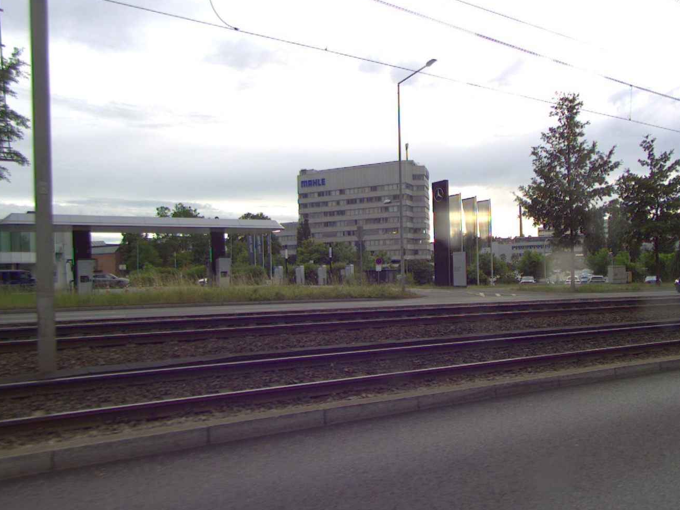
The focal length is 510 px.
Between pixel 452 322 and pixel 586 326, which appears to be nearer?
pixel 452 322

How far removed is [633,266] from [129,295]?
74762mm

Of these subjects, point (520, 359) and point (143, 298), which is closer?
point (520, 359)

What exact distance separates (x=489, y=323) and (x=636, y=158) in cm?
3771

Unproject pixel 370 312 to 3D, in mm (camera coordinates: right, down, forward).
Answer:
(757, 1350, 12490)

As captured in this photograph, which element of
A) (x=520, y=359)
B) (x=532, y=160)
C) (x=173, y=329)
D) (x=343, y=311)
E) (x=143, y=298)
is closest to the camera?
(x=520, y=359)

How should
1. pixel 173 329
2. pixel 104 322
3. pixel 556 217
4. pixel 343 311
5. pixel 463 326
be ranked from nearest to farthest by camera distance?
1. pixel 173 329
2. pixel 104 322
3. pixel 463 326
4. pixel 343 311
5. pixel 556 217

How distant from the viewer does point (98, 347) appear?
7.76m

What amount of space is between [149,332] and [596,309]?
38.3ft

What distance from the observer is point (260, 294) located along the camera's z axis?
75.0ft

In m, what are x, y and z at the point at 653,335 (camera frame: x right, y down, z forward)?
(6.95, 1.71, 11.13)

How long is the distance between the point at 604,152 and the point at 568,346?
2945cm

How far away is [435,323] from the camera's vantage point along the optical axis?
1092 cm

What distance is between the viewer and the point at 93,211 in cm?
3079

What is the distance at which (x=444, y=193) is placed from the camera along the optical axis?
40422 millimetres

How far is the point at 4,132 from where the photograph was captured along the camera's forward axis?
17.8m

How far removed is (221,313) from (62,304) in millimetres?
10104

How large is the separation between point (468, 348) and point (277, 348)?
348cm

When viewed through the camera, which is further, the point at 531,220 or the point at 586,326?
the point at 531,220

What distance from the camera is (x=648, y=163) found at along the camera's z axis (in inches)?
1603

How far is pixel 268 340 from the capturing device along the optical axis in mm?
8834

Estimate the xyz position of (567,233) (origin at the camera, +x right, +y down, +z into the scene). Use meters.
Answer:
(15.72, -1.41, 34.98)

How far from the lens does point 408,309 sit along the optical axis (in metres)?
13.1
